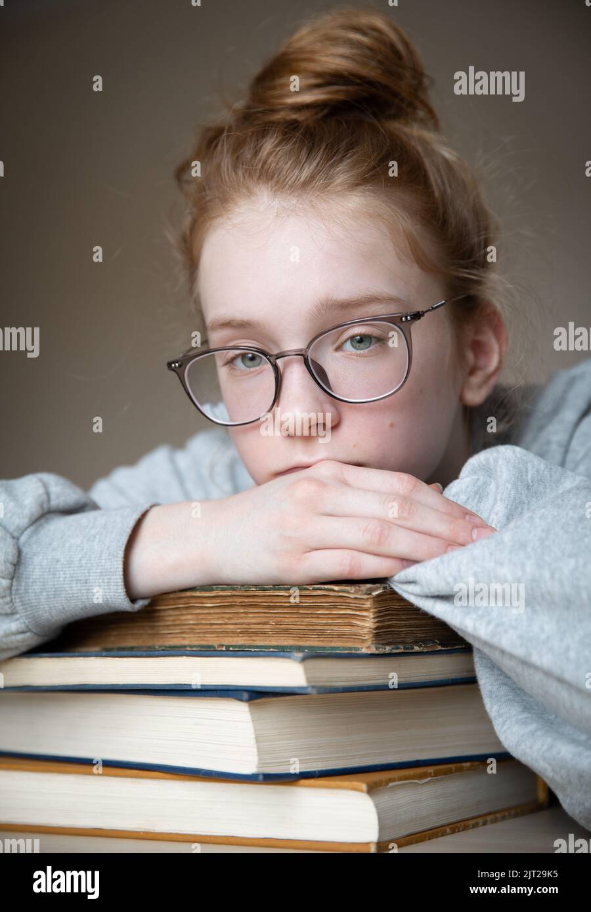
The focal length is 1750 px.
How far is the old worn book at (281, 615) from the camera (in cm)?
66.6
